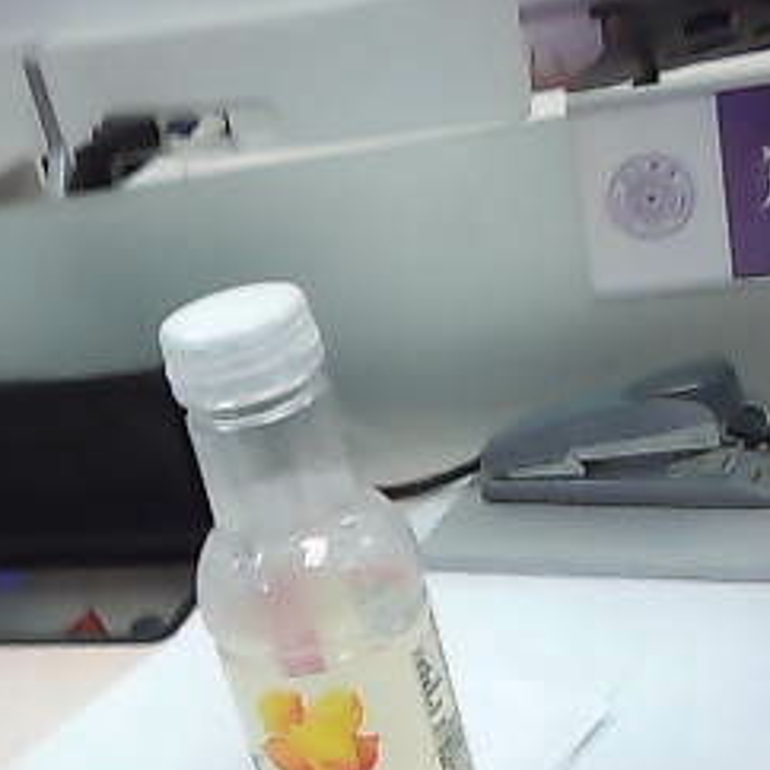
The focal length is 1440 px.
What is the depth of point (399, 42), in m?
0.744
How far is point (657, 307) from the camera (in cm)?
63.6
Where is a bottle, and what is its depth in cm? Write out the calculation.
Position in the image: (313, 602)
Edge pixels: (222, 658), (425, 590)
Apparent span = √((425 − 222)² + (658 − 590)²) = 214 px
Actual span ≈ 5.8 cm
Depth = focal length × actual span ÷ apparent span = 1440 × 5.8 ÷ 214 = 39.0 cm
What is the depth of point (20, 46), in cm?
88.4
